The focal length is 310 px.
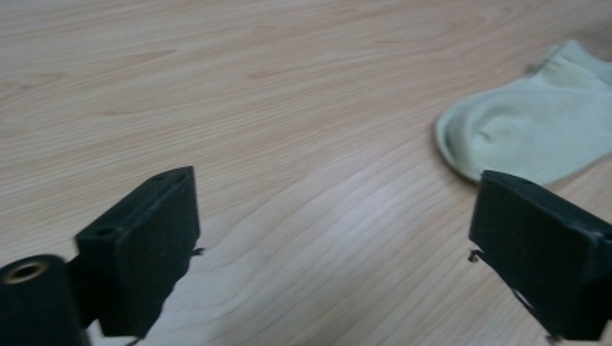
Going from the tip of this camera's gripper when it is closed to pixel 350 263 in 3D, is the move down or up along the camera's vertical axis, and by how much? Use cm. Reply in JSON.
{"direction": "down", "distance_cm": 3.3}

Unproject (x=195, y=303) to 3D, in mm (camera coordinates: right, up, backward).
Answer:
(-44, -51, -123)

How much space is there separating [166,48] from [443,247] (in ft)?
0.75

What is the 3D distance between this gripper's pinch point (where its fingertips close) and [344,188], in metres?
0.05

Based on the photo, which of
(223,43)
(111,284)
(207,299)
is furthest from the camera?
(223,43)

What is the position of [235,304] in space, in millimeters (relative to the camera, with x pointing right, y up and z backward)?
(-28, -52, -124)

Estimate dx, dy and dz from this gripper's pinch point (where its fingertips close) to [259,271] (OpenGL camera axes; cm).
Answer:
(-3.0, -3.5, -2.0)

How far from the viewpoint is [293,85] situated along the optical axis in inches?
8.55

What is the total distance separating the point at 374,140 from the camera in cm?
19.0

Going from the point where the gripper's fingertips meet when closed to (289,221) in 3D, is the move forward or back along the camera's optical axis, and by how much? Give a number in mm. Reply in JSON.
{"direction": "forward", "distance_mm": 37}

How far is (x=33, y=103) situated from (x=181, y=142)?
0.314ft

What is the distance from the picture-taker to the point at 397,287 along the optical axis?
0.440 feet

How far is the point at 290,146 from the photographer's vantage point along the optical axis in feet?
0.59

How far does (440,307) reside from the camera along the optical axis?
0.13 meters

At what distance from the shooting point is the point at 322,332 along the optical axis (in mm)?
121

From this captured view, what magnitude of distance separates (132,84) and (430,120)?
0.20 m

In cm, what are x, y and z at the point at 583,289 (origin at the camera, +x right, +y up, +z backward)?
(5.5, -2.3, -6.1)

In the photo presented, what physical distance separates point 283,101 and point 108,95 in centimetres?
10.9

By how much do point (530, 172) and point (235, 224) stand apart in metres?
0.17

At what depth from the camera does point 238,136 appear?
182 millimetres

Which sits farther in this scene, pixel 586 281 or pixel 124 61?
pixel 124 61

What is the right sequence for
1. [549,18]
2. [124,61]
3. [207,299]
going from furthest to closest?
[549,18]
[124,61]
[207,299]

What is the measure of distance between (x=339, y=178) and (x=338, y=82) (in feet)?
0.28

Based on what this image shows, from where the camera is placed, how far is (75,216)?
0.464 feet

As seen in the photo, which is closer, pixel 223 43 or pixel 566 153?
pixel 566 153

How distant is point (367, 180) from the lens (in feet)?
0.56

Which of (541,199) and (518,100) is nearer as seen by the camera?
(541,199)
